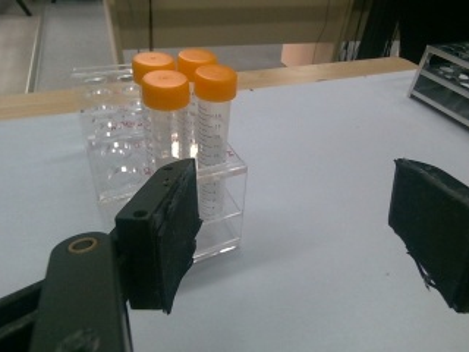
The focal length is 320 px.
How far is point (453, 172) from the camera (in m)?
0.326
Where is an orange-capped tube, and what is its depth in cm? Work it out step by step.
Pixel: (151, 62)
Edge pixels: (133, 71), (169, 55)
Size in pixels = √((169 − 133)² + (71 − 55)²) = 39 px
Actual size ≈ 2.0 cm
Depth = focal length × actual size / size in pixels = 320 × 2.0 / 39 = 16.4 cm
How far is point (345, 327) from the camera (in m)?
0.189
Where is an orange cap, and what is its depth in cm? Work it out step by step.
Pixel: (164, 84)
Edge pixels: (142, 90), (188, 90)
Size in pixels = 188 − 142 = 46 px
Actual size ≈ 2.0 cm
Depth = focal length × actual size / size in pixels = 320 × 2.0 / 46 = 13.9 cm
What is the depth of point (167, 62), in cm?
15.8
